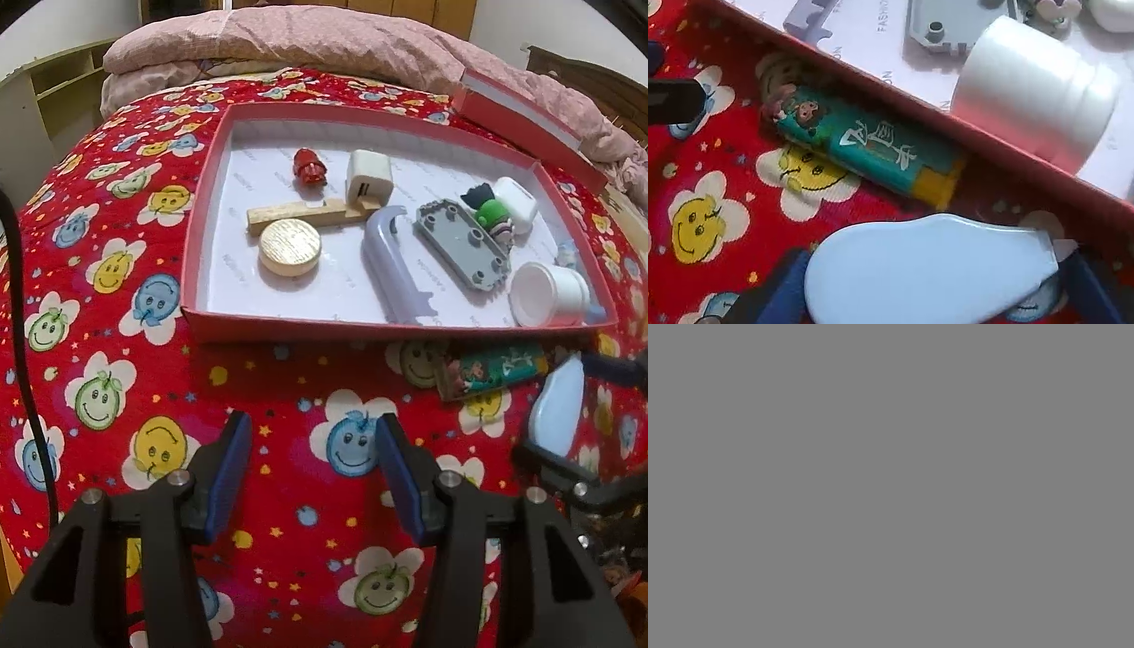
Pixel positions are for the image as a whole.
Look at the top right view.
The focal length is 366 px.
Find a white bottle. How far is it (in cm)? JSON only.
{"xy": [1031, 99], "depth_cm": 9.5}
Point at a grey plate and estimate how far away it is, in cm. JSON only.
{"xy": [960, 2], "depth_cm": 15.1}
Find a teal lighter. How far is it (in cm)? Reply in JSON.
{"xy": [870, 146], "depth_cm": 11.9}
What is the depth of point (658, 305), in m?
0.10
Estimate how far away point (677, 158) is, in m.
0.13
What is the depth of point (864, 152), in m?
0.12
